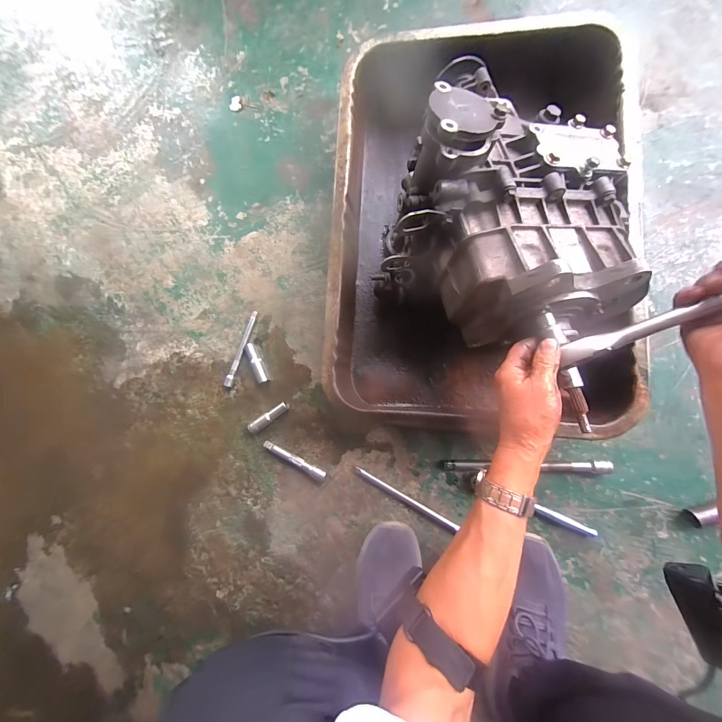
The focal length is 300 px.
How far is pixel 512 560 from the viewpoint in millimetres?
272

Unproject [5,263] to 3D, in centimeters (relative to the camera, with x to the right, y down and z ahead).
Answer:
(-79.8, -21.8, 68.0)

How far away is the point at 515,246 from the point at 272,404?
0.46m

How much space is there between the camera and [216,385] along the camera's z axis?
0.59 meters

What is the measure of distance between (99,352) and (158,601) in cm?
51.1

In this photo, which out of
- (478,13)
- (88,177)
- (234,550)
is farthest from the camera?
(88,177)

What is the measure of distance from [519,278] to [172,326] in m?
0.62

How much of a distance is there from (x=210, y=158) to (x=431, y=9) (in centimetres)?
53.0

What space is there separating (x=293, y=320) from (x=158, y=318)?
28.5 centimetres

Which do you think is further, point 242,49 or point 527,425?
point 242,49

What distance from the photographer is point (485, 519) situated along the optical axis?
27.9 centimetres

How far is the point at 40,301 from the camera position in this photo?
0.65 metres

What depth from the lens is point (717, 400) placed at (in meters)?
0.25

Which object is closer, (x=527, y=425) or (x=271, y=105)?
(x=527, y=425)

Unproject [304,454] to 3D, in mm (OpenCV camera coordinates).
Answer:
(-102, 170, 551)

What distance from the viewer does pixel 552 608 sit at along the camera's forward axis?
16.71 inches

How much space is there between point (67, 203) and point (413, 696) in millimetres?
1016

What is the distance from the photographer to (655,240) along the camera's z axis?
506 millimetres

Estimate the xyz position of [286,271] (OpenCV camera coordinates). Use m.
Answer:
(-0.145, -0.175, 0.593)

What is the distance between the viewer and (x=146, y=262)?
2.092ft

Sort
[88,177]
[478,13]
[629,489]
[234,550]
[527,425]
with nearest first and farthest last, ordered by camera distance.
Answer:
[527,425] → [629,489] → [234,550] → [478,13] → [88,177]

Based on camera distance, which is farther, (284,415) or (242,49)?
(242,49)

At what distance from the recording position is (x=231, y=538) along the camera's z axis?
1.792ft
